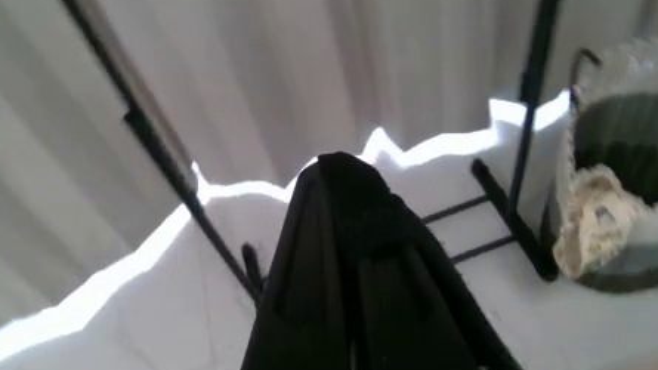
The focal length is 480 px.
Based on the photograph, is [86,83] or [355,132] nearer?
[86,83]

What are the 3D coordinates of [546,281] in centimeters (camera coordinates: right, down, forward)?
(54.2, 24.5, 124.3)

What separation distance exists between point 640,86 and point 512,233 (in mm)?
456

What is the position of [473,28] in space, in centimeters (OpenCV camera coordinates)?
(38.4, -41.7, 131.6)

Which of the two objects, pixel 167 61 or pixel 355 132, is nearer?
pixel 167 61

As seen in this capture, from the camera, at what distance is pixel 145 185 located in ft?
4.56

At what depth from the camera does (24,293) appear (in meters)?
1.44

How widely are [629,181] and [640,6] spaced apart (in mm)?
576

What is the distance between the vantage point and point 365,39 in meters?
1.25

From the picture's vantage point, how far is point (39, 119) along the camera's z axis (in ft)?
3.71

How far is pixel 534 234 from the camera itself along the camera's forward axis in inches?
51.98

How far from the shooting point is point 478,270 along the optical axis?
1285 mm

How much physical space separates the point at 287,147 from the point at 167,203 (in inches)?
16.51

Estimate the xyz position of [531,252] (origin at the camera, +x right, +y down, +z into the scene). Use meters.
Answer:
(0.522, 0.176, 1.282)

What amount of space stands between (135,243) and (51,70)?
0.62 meters

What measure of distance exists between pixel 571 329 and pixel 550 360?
0.310ft

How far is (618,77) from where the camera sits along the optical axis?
1.11 meters

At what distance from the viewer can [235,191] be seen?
1.53m

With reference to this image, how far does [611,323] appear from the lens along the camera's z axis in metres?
1.16

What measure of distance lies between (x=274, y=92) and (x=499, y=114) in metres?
0.76
